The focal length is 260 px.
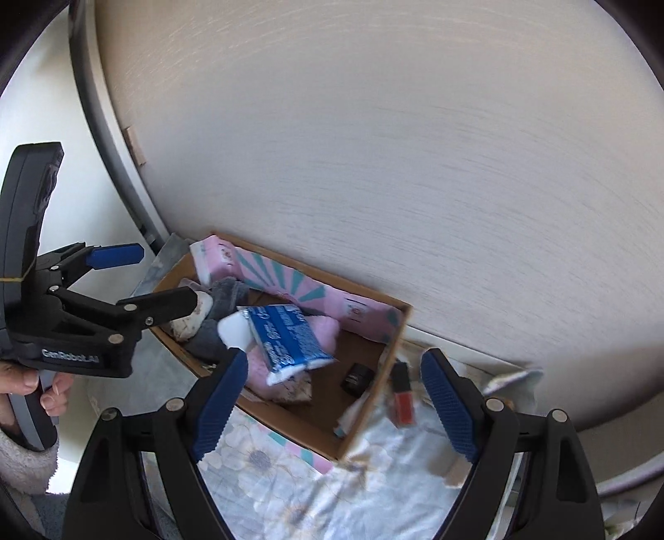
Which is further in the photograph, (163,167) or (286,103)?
(163,167)

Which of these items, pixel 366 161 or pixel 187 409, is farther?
pixel 366 161

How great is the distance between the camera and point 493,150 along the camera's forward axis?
0.125 m

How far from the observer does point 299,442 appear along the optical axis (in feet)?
0.552

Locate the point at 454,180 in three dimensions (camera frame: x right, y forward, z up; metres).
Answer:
(0.086, 0.157, 0.072)

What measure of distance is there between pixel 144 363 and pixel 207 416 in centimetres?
37.9

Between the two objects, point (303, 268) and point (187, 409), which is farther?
point (303, 268)

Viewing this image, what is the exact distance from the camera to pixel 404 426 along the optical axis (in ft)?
0.829

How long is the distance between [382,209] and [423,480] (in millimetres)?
287

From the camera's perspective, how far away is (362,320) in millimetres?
289

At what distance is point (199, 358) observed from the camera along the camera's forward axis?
0.277m

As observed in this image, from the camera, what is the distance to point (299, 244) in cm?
29.6

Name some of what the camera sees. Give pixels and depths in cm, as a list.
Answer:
- blue packet [286, 337]: 26.6 cm

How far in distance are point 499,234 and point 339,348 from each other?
0.227m

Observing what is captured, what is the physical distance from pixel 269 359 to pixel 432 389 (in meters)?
0.183

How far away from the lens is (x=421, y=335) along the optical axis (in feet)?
0.967

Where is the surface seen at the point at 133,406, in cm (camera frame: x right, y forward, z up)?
(-30.8, 27.0, -19.2)

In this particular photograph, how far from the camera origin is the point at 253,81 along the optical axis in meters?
0.165
